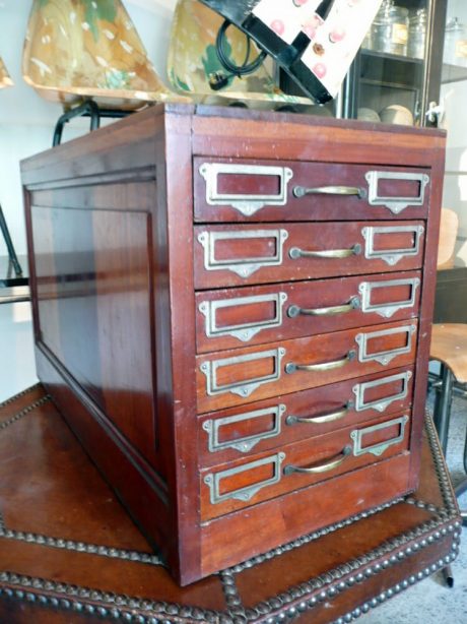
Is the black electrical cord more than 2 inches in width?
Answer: yep
